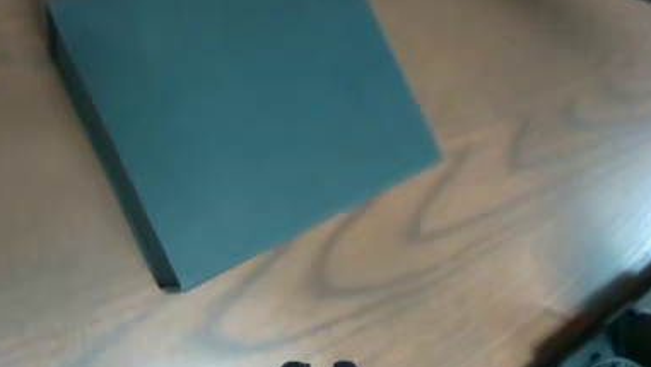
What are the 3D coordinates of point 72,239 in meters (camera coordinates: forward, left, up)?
(0.364, 0.168, -0.038)

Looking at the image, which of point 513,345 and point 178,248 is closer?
point 178,248

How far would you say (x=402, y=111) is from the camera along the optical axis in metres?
0.391

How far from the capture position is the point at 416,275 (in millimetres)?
471

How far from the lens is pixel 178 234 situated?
312 mm

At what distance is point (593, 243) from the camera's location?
0.564m

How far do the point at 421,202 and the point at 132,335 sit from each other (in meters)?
0.257

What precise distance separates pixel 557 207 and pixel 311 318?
0.284 meters

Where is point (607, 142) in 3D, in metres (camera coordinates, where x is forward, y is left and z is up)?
(0.599, -0.302, 0.044)

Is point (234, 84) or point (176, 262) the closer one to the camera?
point (176, 262)

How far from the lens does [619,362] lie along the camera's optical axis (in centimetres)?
50.0

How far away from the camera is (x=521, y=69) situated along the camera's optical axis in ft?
1.855

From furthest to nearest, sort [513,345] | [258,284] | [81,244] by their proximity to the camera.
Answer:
[513,345], [258,284], [81,244]

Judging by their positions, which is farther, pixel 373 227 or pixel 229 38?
pixel 373 227

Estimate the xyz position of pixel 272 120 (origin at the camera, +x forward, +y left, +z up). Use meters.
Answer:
(0.349, 0.033, 0.039)

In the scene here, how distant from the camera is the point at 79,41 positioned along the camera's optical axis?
0.310 meters

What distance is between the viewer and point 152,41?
0.327 m

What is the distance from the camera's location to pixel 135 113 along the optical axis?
314 mm

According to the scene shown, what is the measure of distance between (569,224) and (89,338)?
44.8 cm

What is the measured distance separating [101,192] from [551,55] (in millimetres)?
464

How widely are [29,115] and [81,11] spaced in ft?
0.312

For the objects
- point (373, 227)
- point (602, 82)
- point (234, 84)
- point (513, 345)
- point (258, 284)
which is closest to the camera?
point (234, 84)

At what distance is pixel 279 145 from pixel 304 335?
15.8cm
